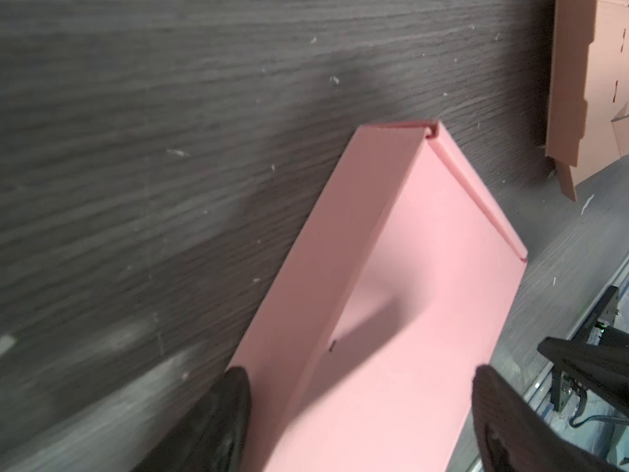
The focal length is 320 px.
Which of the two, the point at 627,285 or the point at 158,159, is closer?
the point at 158,159

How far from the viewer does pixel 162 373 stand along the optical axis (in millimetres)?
115

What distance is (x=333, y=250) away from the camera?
10.7 cm

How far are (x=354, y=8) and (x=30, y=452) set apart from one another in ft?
0.538

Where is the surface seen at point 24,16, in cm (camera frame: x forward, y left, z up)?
(7.7, 6.5, 4.6)

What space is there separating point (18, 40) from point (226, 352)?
0.328ft

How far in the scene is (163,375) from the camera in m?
0.116

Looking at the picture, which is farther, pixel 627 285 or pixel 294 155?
pixel 627 285

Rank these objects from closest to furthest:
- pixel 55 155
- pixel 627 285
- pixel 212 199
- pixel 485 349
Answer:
1. pixel 55 155
2. pixel 212 199
3. pixel 485 349
4. pixel 627 285

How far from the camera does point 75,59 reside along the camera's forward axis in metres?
0.083

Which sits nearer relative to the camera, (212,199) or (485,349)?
(212,199)

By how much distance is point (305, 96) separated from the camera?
0.114m

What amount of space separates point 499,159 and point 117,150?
20.2 centimetres

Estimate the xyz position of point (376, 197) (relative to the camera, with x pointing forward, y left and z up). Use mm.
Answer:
(101, -21, 12)

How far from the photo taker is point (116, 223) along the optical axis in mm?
97

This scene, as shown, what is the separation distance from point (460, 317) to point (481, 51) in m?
0.133

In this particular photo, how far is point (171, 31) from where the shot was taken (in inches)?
3.55

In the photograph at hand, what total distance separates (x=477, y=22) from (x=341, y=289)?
154mm

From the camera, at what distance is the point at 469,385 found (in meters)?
0.145

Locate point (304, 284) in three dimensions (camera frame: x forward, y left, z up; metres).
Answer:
(0.111, 0.002, -0.015)

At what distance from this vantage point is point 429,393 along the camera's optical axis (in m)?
0.127

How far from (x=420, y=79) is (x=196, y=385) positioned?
15.0 centimetres

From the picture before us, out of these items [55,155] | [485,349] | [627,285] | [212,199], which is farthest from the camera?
[627,285]
